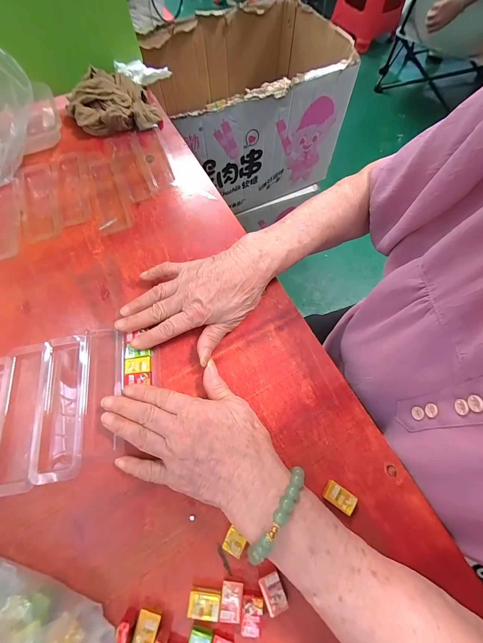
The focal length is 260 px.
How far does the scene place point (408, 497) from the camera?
24.0 centimetres

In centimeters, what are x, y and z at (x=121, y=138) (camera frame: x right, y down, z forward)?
(-18.5, -28.2, 40.1)

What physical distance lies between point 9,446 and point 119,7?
57.5 centimetres

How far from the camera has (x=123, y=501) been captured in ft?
0.781

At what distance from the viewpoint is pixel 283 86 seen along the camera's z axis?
1.788ft

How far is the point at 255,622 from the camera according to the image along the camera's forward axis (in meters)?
0.206

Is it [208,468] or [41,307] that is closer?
[208,468]

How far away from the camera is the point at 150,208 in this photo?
0.358 meters

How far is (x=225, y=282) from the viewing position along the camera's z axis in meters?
0.267

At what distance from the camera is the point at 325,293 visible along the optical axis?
1086mm

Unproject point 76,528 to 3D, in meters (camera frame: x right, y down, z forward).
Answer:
(-0.147, 0.184, 0.231)

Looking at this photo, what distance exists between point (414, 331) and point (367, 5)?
2.376 meters

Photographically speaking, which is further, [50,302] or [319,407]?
[50,302]

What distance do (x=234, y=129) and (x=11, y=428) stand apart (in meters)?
0.659

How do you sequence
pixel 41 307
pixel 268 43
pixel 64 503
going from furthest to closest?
1. pixel 268 43
2. pixel 41 307
3. pixel 64 503

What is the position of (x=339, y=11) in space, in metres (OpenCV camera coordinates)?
(0.613, -1.938, 1.624)

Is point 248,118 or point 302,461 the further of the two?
point 248,118

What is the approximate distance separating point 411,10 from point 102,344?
198.4 centimetres

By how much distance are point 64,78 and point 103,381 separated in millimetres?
588

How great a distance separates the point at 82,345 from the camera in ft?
0.936

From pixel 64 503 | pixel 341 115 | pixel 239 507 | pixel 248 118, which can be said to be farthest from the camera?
pixel 341 115

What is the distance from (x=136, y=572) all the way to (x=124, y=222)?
376mm

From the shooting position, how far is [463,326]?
20.4 cm
